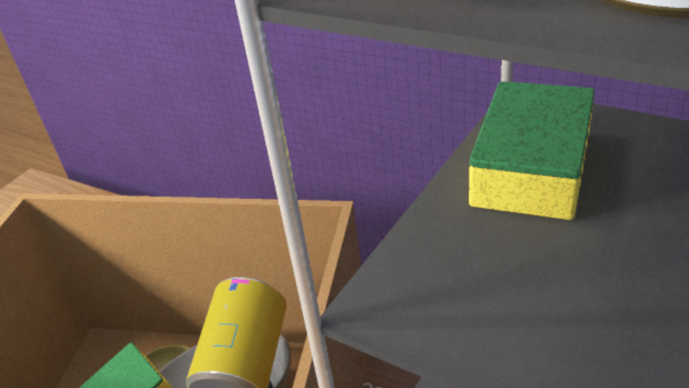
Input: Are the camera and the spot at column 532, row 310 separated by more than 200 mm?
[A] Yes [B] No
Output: [A]
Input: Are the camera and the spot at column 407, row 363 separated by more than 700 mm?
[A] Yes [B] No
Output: [B]
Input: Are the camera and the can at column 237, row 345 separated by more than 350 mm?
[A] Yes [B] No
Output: [A]
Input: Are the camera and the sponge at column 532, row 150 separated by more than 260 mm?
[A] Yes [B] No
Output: [A]
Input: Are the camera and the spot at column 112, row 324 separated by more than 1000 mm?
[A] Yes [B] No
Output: [B]
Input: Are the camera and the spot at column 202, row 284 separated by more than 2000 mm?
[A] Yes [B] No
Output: [B]
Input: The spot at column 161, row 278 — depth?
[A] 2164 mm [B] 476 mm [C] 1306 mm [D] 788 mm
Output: [D]
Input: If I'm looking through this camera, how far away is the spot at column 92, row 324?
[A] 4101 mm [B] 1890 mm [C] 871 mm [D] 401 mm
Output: [C]
